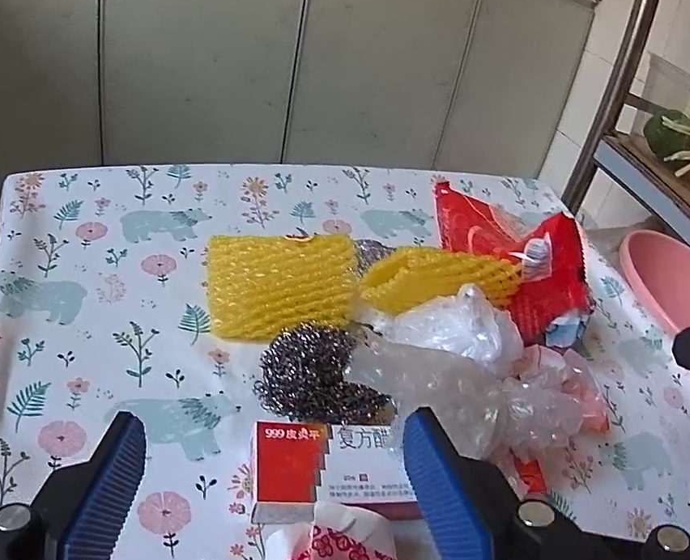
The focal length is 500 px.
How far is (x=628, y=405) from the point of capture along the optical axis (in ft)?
0.982

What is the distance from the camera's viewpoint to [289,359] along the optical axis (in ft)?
0.669

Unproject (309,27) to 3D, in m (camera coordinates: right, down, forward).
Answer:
(-0.058, -0.506, 0.911)

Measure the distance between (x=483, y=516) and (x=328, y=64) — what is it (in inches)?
40.39

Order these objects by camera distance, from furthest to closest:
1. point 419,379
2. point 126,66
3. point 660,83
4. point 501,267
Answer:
1. point 126,66
2. point 660,83
3. point 501,267
4. point 419,379

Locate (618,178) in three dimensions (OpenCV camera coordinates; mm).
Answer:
(431, -158, 686)

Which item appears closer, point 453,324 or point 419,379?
point 419,379

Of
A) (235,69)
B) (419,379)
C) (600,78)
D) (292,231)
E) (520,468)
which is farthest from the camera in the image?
(600,78)

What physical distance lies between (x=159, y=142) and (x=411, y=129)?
1.895ft

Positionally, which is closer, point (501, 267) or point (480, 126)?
point (501, 267)

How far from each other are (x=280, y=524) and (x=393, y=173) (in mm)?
326

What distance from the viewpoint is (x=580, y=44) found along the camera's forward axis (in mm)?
1118

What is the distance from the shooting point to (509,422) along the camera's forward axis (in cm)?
19.3

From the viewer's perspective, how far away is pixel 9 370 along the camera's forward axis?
0.693ft

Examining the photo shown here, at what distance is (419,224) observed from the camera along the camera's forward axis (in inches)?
16.02

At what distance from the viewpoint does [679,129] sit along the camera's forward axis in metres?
0.588

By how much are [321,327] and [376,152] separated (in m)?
1.014

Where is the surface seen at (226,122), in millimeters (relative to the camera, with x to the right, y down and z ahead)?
(-242, -332, 990)

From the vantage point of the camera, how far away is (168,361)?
0.247 meters

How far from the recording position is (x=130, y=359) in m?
0.241

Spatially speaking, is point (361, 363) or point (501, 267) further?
point (501, 267)

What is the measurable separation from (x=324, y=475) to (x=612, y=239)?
0.732 meters

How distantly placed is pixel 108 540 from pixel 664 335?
16.48 inches
